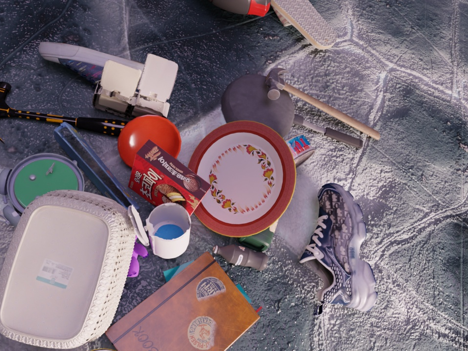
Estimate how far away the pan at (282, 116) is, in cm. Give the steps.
Edge pixels: (221, 104), (362, 142)
True size across the view: about 34.2 cm
Size in the image = sqrt((362 - 221)^2 + (142 - 104)^2) = 146 px
Focal length: about 450 px
Depth = focal length * true size / size in the image = 450 * 34.2 / 146 = 105.4 cm
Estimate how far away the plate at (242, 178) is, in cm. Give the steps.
Edge pixels: (242, 120), (242, 237)
True size across the view: about 23.0 cm
Size in the image = 237 - 120 = 117 px
Depth = focal length * true size / size in the image = 450 * 23.0 / 117 = 88.5 cm
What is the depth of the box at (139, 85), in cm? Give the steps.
Edge pixels: (96, 84), (174, 84)
True size across the view: about 15.0 cm
Size in the image = 174 - 96 = 78 px
Depth = focal length * true size / size in the image = 450 * 15.0 / 78 = 86.5 cm
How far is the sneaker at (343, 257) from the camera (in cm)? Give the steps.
Edge pixels: (327, 183), (349, 308)
True size across the view: about 25.9 cm
Size in the image = sqrt((349 - 327)^2 + (308 - 183)^2) = 127 px
Depth = focal length * true size / size in the image = 450 * 25.9 / 127 = 91.8 cm
